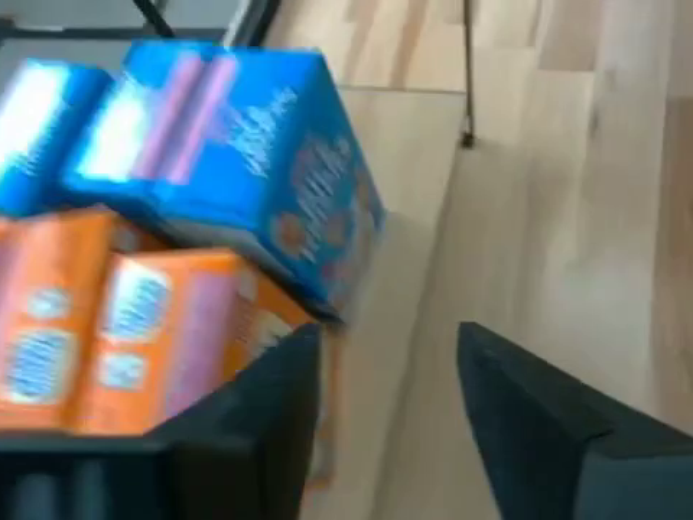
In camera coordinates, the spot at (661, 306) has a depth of 25.4 cm.
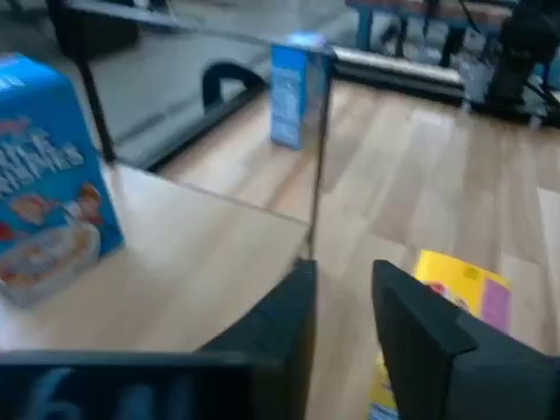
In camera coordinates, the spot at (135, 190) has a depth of 33.3 cm.
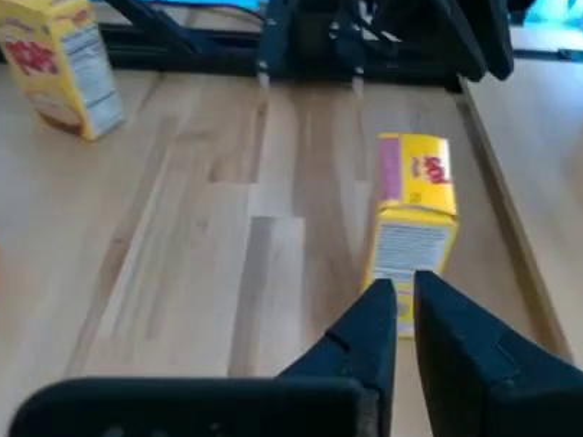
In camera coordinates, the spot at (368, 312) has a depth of 8.0 cm.
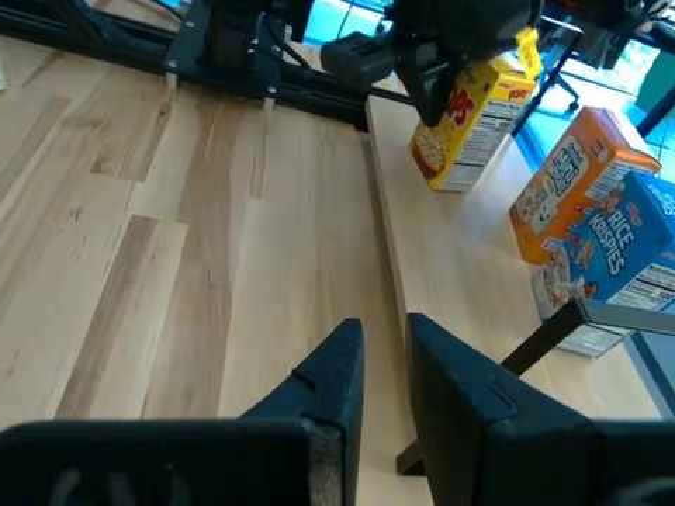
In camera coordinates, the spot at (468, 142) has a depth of 39.7 cm.
